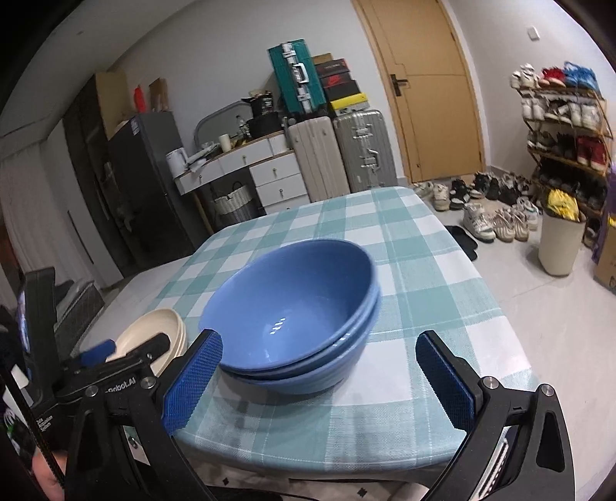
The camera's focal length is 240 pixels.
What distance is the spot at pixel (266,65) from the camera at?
56.8 inches
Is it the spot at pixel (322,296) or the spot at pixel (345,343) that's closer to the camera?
The spot at pixel (345,343)
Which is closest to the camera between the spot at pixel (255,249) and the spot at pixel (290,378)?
The spot at pixel (290,378)
